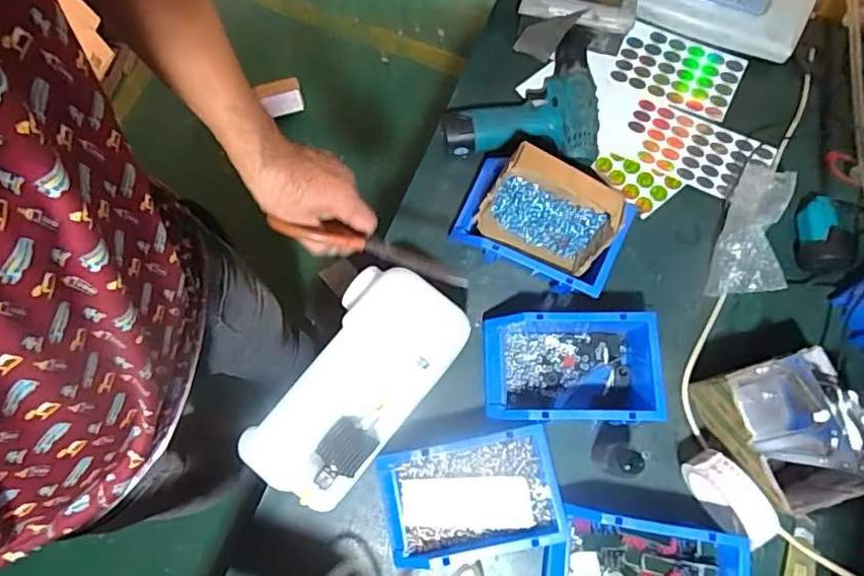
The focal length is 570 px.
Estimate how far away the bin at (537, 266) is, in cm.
64.7
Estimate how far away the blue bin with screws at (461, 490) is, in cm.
59.7
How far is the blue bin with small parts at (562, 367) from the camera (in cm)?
63.0
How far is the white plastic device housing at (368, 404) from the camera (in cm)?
57.7
